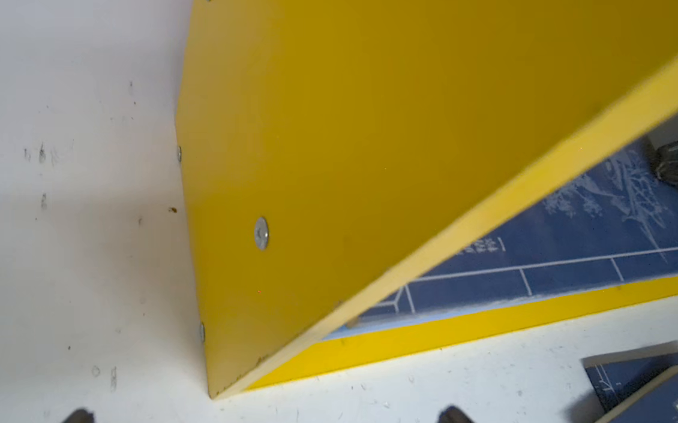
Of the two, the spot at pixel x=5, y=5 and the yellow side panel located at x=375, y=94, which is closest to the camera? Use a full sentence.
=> Looking at the spot at pixel x=5, y=5 and the yellow side panel located at x=375, y=94, the camera sits closer to the yellow side panel located at x=375, y=94.
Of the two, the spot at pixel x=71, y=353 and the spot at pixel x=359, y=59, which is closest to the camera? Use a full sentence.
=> Looking at the spot at pixel x=71, y=353 and the spot at pixel x=359, y=59, the camera sits closer to the spot at pixel x=359, y=59.
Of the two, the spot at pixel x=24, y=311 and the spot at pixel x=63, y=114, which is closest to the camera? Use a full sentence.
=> Looking at the spot at pixel x=24, y=311 and the spot at pixel x=63, y=114, the camera sits closer to the spot at pixel x=24, y=311.
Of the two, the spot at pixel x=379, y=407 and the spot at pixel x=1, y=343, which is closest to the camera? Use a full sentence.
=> Looking at the spot at pixel x=379, y=407 and the spot at pixel x=1, y=343, the camera sits closer to the spot at pixel x=1, y=343.
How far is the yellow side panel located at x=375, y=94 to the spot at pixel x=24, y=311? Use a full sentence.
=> Taking depth into account, the yellow side panel located at x=375, y=94 and the spot at pixel x=24, y=311 are 239 millimeters apart.
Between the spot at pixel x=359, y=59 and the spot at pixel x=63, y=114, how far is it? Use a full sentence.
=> Measured point to point, the spot at pixel x=63, y=114 and the spot at pixel x=359, y=59 are 283 millimeters apart.
